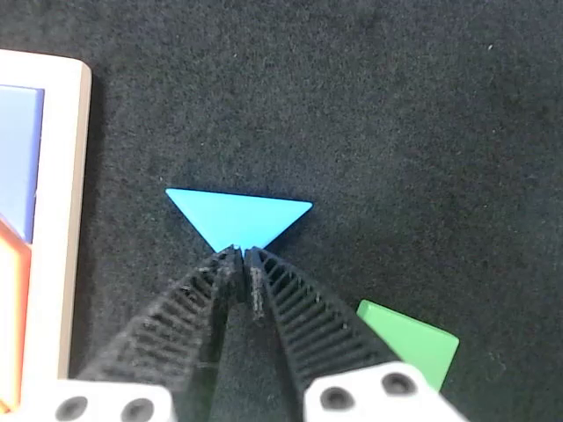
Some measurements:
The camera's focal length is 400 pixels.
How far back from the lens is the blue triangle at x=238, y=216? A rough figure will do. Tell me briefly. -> Looks like 5 inches.
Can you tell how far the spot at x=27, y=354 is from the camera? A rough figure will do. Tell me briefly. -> 5 inches.
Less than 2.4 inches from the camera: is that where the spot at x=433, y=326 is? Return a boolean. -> False
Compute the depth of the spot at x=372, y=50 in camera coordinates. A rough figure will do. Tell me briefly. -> Its depth is about 6 inches.
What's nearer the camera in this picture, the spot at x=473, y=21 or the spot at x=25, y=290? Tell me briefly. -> Going with the spot at x=25, y=290.
